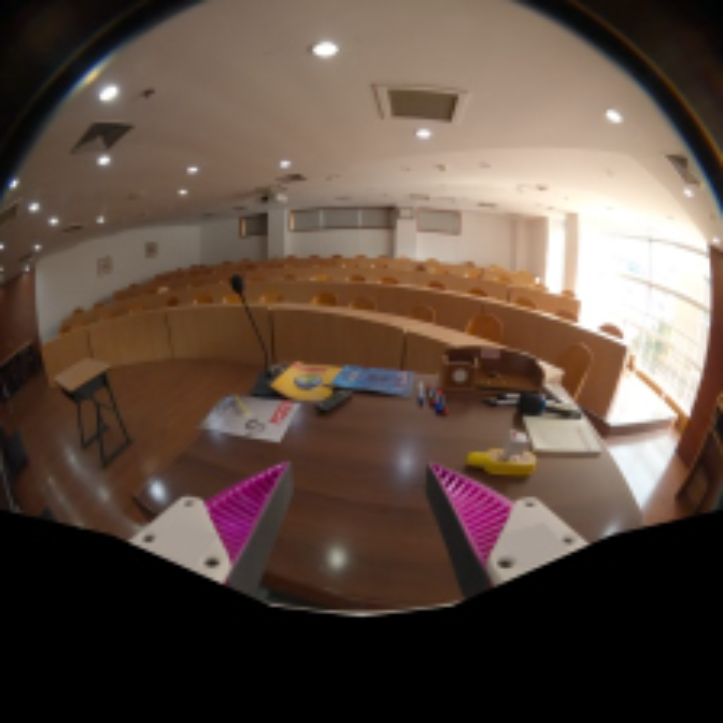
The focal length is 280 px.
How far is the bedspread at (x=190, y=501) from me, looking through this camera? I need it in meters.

I can't see the bedspread here.

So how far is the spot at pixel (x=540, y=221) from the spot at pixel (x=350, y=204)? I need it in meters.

4.80 meters.

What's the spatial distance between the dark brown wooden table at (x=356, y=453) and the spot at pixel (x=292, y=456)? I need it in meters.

0.16 meters.

